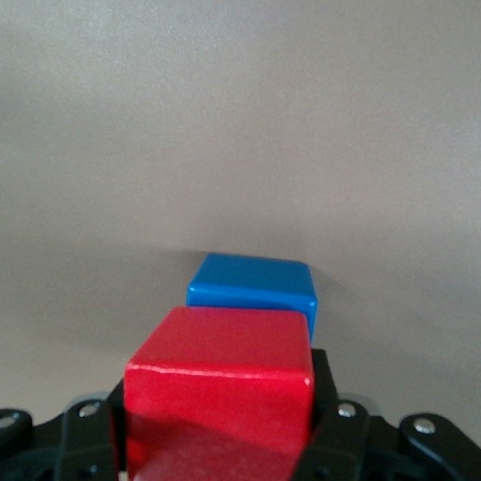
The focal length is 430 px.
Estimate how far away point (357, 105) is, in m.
0.20
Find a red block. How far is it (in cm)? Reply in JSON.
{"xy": [217, 386], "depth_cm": 12.0}
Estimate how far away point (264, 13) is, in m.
0.19
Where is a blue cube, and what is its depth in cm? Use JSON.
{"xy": [253, 287], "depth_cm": 17.3}
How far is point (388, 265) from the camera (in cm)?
20.9
